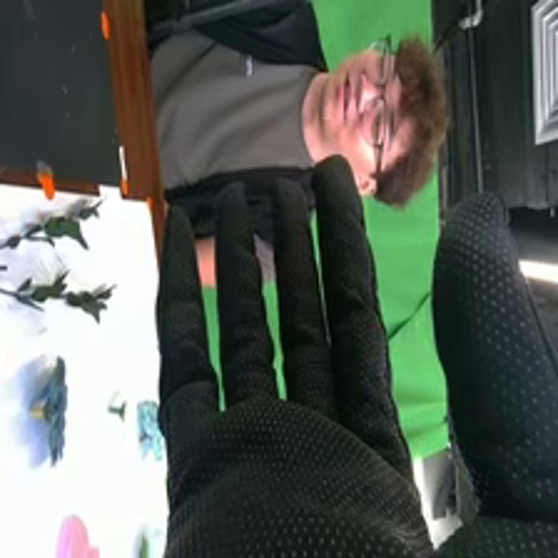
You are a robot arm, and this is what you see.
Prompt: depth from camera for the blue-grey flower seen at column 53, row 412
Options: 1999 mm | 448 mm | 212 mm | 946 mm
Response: 212 mm

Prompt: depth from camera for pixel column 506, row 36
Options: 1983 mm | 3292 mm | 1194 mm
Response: 1983 mm

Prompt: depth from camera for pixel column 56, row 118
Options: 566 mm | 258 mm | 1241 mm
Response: 258 mm

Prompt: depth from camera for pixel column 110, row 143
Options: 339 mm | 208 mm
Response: 339 mm

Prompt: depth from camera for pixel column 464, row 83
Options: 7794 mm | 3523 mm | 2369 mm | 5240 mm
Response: 2369 mm

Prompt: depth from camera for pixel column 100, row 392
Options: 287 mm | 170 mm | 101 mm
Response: 287 mm

